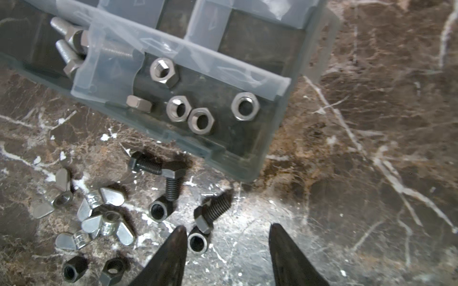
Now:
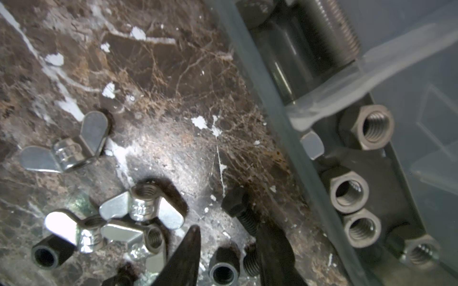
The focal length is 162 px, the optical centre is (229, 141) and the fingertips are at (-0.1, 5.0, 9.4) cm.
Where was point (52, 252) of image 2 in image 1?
[71, 266]
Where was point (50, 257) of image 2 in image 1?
[72, 271]
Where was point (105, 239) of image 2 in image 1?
[90, 235]
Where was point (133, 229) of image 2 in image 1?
[96, 216]
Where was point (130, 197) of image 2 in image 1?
[86, 198]
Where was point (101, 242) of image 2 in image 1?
[87, 237]
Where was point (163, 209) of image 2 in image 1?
[107, 194]
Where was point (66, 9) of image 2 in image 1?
[33, 135]
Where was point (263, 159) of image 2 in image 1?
[143, 130]
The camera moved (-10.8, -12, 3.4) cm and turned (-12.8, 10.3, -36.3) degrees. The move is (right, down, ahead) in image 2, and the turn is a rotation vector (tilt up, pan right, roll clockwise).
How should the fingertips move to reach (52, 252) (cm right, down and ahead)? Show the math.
In image 1: (71, 266)
Lens distortion: small
Without the rotation = (71, 266) rotated by (12.8, -10.3, 36.3) degrees = (-26, 102)
Disparity in y = 102 - 252 = -150 px
Pixels from centre = 102 - 141 = -39 px
Depth = (focal length * move down - pixels from centre * move ahead) / disparity = (162 * (-12) - (-39) * 3.4) / (-150) = (-1944 - (-132.6)) / (-150) = -1811.4 / (-150) = 12.1 cm
Right of the camera: about -13.3 cm
Down from the camera: about 7.8 cm
Offset = (right, down, depth) - fingertips = (-13.3, 7.8, 12.1) - (-0.1, 5.0, 9.4) = (-13.2, 2.8, 2.7) cm
Would the fingertips close on that exact spot? no
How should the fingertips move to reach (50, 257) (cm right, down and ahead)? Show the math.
In image 1: (72, 271)
Lens distortion: small
Without the rotation = (72, 271) rotated by (12.8, -10.3, 36.3) degrees = (-26, 107)
Disparity in y = 107 - 257 = -150 px
Pixels from centre = 107 - 141 = -34 px
Depth = (focal length * move down - pixels from centre * move ahead) / disparity = (162 * (-12) - (-34) * 3.4) / (-150) = (-1944 - (-115.6)) / (-150) = -1828.4 / (-150) = 12.2 cm
Right of the camera: about -13.5 cm
Down from the camera: about 8.3 cm
Offset = (right, down, depth) - fingertips = (-13.5, 8.3, 12.2) - (-0.1, 5.0, 9.4) = (-13.4, 3.3, 2.8) cm
Would the fingertips close on that exact spot? no
